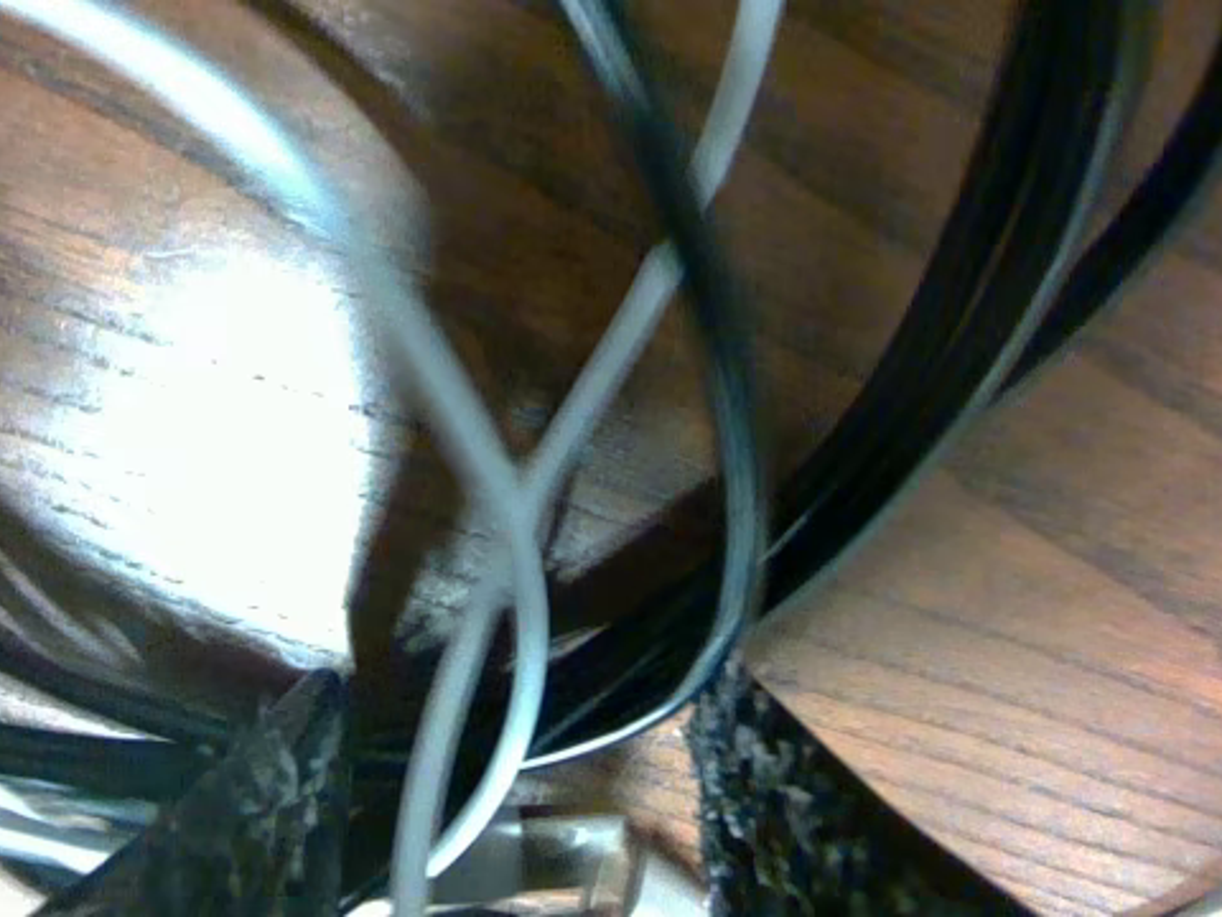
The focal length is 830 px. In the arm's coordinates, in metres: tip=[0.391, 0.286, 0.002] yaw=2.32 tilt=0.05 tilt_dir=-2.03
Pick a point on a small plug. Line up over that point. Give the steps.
Small plug: at (563, 854)
Where the gripper would land: (504, 721)
Offset right in the image ≈ 0.009 m
Offset up in the image ≈ -0.026 m
Image right, in the arm's axes = (cos(yaw), sin(yaw)) = (cos(2.32), sin(2.32)) = (-0.681, 0.732)
Image up, in the arm's axes = (-sin(yaw), cos(yaw)) = (-0.732, -0.681)
Move = offset right * image right + offset up * image up = 0.009 * (-0.681, 0.732) + (-0.026) * (-0.732, -0.681) = (0.013, 0.024) m
New position = tip + move = (0.391, 0.286) + (0.013, 0.024) = (0.404, 0.310) m
Distance to move = sqrt(0.013^2 + 0.024^2) = 0.027 m
Lined up before moving (within 0.02 m)? 0.027 >= 0.02, so no
